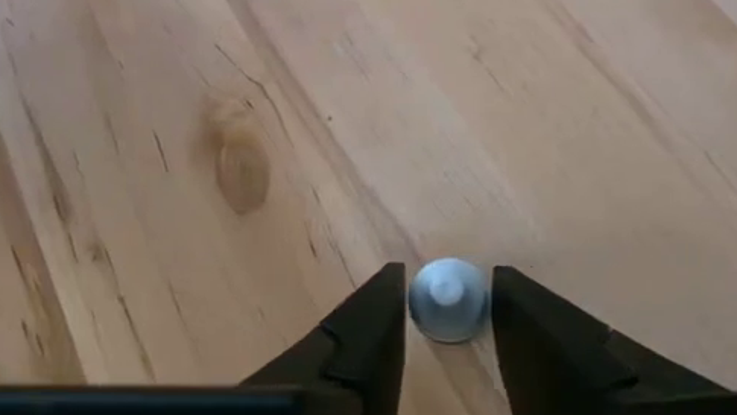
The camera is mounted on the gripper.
Is the wooden table at pixel <652, 155> further back in the scene than the spot at pixel <17, 64>? (yes/no) No.
Say how far the wooden table at pixel <652, 155> is from the small food coloring bottle at pixel <450, 300>. Give it in m. Roughly is fine. Around 0.08 m.
The small food coloring bottle at pixel <450, 300> nearer to the lens than the spot at pixel <418, 242>? (yes/no) Yes.
Taking depth into account, what's the distance between the spot at pixel <310, 157> and the spot at pixel <491, 116>? Give it in m. Roughly is fine. Approximately 0.06 m.
Could you estimate how far the spot at pixel <505, 240> is from the camera? Give it in m. Roughly is fine. About 0.14 m from the camera.
